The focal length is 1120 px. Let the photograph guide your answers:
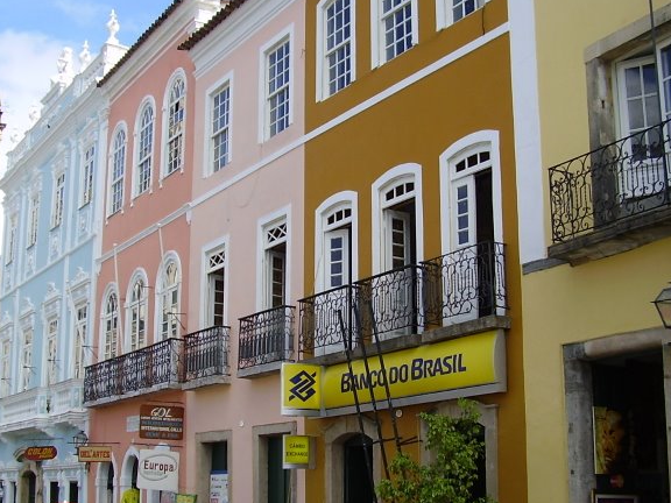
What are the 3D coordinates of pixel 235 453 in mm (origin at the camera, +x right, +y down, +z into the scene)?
(-1603, 3251, 18034)

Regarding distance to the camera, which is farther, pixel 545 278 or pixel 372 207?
pixel 372 207

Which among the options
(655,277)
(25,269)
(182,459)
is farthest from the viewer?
(25,269)

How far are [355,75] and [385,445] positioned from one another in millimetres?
5313

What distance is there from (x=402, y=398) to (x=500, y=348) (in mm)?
1751

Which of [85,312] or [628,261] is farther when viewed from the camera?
[85,312]

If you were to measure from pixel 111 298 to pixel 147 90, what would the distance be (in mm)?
4638

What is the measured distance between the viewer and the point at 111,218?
25.0 metres

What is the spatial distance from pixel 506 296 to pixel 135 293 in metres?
12.5

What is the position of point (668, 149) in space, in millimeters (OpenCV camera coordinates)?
(3172, -972, 10698)

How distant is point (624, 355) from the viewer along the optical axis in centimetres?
1085

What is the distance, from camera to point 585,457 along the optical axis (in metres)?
11.0

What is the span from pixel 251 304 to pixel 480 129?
614cm

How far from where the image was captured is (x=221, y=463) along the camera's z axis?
18941 millimetres

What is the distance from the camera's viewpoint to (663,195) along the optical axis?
10.3m

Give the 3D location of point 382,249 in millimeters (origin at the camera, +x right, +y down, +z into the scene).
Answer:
(622, -23, 14780)

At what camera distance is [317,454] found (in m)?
15.7

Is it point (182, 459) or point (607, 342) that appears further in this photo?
point (182, 459)

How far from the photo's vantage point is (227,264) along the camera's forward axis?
1896 centimetres

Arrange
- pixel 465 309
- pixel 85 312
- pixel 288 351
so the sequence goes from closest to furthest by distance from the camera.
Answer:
pixel 465 309, pixel 288 351, pixel 85 312

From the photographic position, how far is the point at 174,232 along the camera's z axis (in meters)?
21.4

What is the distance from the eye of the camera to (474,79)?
13.4m

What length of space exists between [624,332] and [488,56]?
4.08 metres
